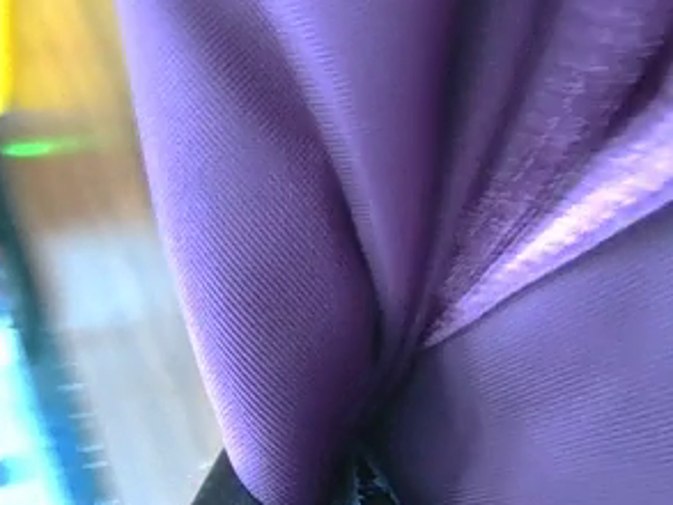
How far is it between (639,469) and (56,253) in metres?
0.342

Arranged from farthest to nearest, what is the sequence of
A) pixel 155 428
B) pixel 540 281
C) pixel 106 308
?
pixel 106 308
pixel 155 428
pixel 540 281

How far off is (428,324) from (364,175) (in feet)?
0.074

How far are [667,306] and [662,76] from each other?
0.74 inches

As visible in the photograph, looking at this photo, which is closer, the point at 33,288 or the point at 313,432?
the point at 313,432

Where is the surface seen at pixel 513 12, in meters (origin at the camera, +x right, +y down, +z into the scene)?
(0.017, -0.023, 0.091)

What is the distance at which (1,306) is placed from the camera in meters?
0.500

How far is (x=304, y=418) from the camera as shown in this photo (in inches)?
4.14

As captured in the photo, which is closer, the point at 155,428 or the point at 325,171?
the point at 325,171

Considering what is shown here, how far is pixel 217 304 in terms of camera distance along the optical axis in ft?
0.337

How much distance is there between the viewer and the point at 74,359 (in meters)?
0.401

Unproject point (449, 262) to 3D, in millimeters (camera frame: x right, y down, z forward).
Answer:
(13, 1, 106)

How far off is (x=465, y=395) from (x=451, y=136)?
0.031 metres

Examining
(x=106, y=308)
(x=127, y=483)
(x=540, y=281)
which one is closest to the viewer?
(x=540, y=281)

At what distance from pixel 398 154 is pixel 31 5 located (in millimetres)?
267

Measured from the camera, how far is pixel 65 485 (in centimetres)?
46.0

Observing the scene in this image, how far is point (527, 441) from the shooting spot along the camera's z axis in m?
0.098

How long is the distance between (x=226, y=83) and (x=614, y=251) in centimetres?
4.6

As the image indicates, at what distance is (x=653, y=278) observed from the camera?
7.8cm

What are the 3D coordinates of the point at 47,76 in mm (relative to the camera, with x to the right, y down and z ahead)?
(-103, -62, 326)

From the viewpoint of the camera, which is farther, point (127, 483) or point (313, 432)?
point (127, 483)

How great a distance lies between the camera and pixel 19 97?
38.9cm

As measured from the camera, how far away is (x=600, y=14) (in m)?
0.078
